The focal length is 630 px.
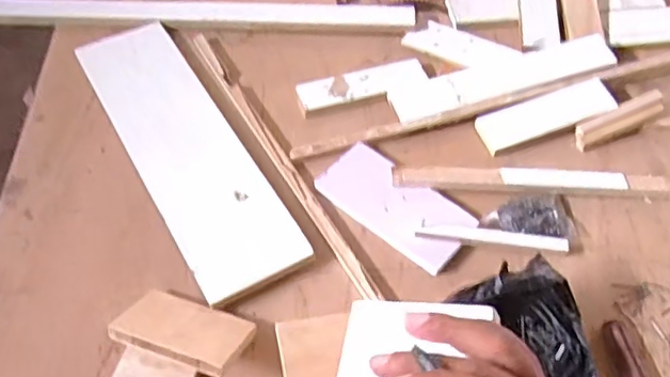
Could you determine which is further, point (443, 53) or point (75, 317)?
point (443, 53)

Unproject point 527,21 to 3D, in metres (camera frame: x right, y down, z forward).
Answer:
(0.320, -0.276, 1.063)

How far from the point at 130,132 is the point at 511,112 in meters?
0.57

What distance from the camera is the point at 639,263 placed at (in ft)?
2.72

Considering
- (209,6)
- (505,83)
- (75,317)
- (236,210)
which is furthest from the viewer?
(209,6)

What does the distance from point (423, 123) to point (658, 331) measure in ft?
1.39

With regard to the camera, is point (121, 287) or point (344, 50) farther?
point (344, 50)

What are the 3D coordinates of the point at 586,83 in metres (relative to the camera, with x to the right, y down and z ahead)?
(0.385, -0.160, 0.973)

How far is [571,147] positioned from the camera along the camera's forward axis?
3.087ft

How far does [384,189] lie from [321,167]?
98mm

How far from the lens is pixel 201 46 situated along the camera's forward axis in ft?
3.39

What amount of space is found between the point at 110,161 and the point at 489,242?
0.54 meters

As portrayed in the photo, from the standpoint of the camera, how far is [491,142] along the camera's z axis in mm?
940

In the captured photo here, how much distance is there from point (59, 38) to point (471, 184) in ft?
2.28

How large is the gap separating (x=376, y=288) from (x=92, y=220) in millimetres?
388

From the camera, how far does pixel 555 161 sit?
0.94 metres

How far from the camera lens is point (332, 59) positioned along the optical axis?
1032 millimetres

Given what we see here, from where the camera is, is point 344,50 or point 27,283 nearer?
point 27,283

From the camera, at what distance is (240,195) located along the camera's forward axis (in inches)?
34.21

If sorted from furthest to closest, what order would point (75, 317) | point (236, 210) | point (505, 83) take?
point (505, 83) > point (236, 210) > point (75, 317)

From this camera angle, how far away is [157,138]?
93.2 cm

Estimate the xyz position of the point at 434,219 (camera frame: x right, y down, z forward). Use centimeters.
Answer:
(13.4, 4.2, 84.7)

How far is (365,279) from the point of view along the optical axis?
817 mm
